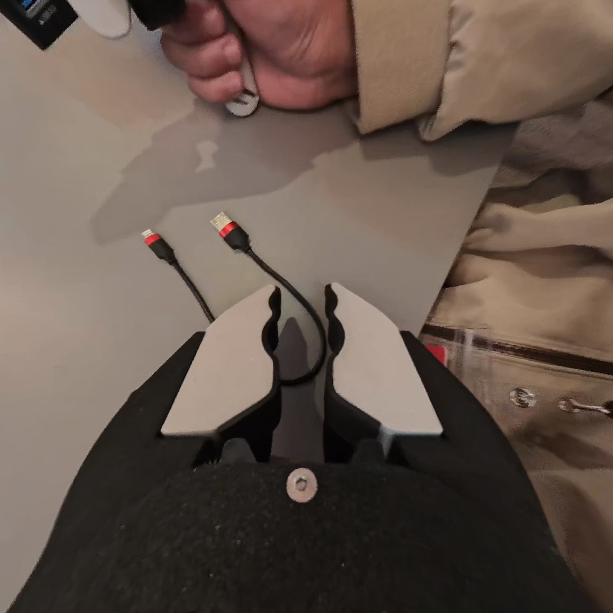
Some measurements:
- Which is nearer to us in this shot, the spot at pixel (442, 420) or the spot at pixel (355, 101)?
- The spot at pixel (442, 420).
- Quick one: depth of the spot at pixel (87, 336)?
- About 17.2cm.
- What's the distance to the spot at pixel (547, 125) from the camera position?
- About 19.9cm.
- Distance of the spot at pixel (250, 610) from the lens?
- About 3.6cm.
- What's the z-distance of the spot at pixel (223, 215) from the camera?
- About 18.7cm.
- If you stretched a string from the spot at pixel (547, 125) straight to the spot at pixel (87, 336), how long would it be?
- About 37.0cm.
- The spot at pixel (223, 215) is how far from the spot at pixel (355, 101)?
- About 14.2cm.
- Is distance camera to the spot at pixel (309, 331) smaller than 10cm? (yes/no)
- No.
